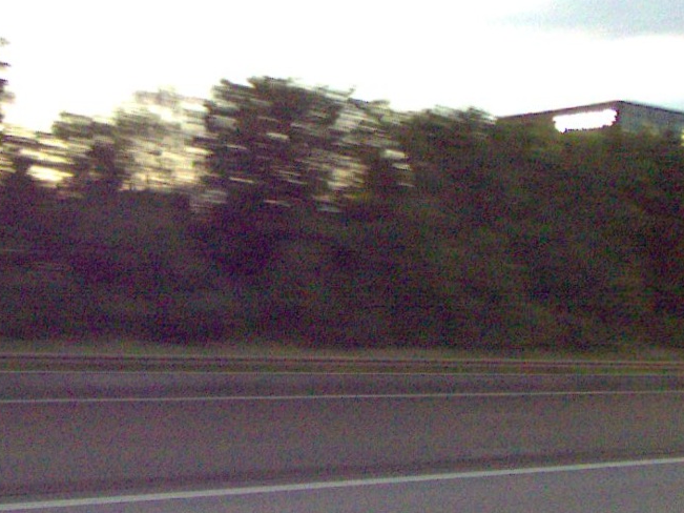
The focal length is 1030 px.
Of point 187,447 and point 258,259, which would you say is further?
point 258,259

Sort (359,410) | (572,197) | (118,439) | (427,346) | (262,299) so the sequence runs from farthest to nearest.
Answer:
1. (572,197)
2. (427,346)
3. (262,299)
4. (359,410)
5. (118,439)

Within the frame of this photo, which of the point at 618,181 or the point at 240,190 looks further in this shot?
the point at 618,181

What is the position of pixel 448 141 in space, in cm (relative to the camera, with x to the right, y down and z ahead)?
(519, -562, 5612)

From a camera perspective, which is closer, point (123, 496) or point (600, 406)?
point (123, 496)

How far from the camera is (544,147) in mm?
65233

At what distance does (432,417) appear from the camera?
42.8 feet

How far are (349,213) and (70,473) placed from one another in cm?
4507

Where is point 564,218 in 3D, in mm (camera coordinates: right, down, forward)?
(11895, -1903, 60801)

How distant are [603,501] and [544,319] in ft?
146

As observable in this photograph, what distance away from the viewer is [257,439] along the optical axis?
11228 mm

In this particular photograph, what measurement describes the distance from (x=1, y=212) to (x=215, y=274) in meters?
9.58

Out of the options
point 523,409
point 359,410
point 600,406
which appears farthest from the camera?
point 600,406

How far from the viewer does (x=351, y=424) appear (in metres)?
12.1

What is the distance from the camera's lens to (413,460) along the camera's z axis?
12500 mm

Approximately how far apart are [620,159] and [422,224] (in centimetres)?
1685

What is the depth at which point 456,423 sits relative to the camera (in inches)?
522

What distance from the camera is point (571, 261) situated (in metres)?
59.4

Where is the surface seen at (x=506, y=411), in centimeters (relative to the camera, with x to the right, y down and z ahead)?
(208, 194, 1390)

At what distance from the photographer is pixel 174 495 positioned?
9605 mm

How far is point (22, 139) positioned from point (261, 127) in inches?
450

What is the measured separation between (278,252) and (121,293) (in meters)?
11.7

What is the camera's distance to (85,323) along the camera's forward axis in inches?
1467
